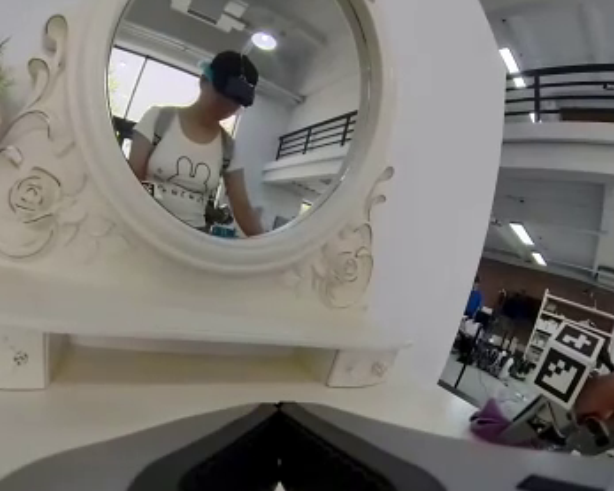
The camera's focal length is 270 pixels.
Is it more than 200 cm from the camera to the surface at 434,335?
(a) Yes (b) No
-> (b) No
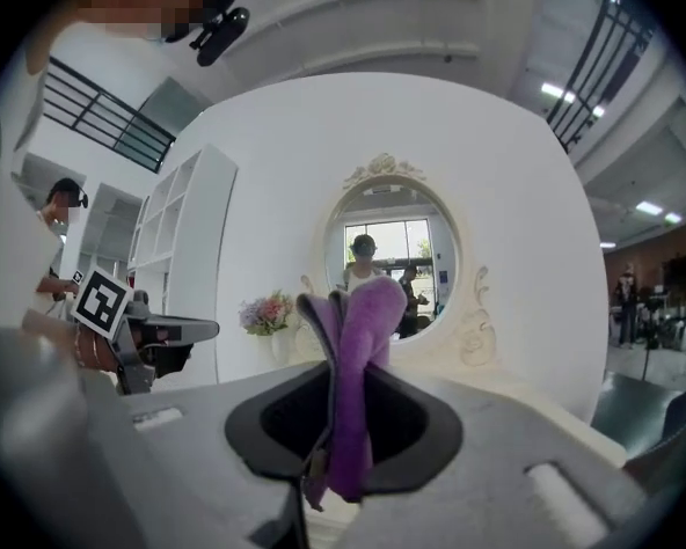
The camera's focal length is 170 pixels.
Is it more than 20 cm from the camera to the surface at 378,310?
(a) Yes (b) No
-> (b) No
